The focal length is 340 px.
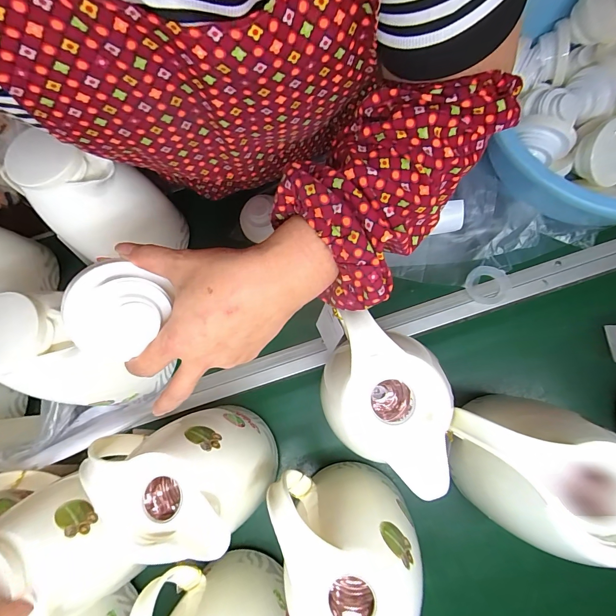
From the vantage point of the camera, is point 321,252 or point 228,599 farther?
point 228,599

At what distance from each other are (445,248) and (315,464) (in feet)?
1.219

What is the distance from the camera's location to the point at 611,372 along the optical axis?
0.428m

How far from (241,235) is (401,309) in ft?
0.950

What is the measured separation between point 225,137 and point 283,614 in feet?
1.642

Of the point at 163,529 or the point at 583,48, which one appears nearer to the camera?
the point at 163,529

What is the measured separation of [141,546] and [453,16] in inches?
18.26

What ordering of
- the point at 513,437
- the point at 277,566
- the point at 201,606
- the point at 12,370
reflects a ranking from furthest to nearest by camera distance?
1. the point at 277,566
2. the point at 201,606
3. the point at 12,370
4. the point at 513,437

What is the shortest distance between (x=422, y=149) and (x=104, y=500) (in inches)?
15.87

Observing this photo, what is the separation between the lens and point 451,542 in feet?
1.444

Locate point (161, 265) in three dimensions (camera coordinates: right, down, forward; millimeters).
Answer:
(-110, -32, 257)

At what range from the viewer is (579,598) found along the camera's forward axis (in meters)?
0.387

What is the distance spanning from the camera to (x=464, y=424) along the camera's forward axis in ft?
1.063

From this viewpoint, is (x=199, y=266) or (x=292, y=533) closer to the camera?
(x=199, y=266)

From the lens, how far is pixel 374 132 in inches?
9.55

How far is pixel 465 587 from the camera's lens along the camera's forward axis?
430 mm

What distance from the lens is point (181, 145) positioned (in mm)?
296

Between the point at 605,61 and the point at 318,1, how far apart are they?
19.05 inches

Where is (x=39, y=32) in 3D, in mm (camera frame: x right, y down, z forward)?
(-149, -154, 193)

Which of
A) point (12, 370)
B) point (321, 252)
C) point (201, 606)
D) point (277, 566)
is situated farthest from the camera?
point (277, 566)

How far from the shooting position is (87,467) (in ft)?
1.084

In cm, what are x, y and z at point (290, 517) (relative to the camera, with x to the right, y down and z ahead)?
(-1.5, 18.7, 30.3)

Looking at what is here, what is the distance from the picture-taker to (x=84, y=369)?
38.3 cm
